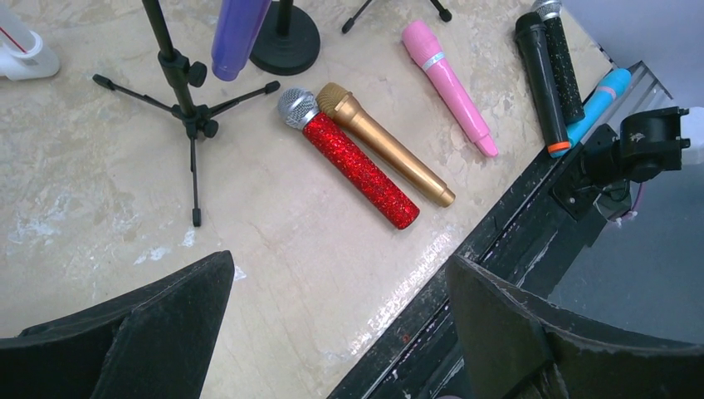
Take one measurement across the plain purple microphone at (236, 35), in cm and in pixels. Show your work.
Real size ≈ 3.0 cm
Edge pixels: (217, 28), (253, 42)
Size in pixels = sqrt((253 - 217)^2 + (42 - 28)^2) = 39 px
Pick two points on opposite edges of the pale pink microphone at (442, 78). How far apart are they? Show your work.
Real size ≈ 23.1 cm
Edge pixels: (410, 24), (489, 156)
Size in pixels = sqrt((489 - 410)^2 + (156 - 24)^2) = 154 px
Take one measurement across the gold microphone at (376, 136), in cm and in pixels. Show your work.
Real size ≈ 23.3 cm
Edge pixels: (322, 89), (453, 201)
Size in pixels = sqrt((453 - 322)^2 + (201 - 89)^2) = 172 px
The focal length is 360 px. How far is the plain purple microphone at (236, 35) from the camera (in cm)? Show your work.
Distance = focal length * real size / size in pixels = 360 * 3.0 / 39 = 27.7 cm
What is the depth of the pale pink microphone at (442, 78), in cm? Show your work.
Distance = focal length * real size / size in pixels = 360 * 23.1 / 154 = 54.0 cm
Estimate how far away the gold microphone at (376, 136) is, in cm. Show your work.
Distance = focal length * real size / size in pixels = 360 * 23.3 / 172 = 48.8 cm
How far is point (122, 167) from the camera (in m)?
0.414
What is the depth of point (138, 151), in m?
0.423
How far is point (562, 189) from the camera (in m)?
0.581
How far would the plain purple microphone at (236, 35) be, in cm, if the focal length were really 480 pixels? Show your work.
Distance = focal length * real size / size in pixels = 480 * 3.0 / 39 = 36.9 cm
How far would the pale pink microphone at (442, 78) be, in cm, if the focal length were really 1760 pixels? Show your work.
Distance = focal length * real size / size in pixels = 1760 * 23.1 / 154 = 264.0 cm
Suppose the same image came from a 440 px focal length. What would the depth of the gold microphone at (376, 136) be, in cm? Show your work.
Distance = focal length * real size / size in pixels = 440 * 23.3 / 172 = 59.6 cm
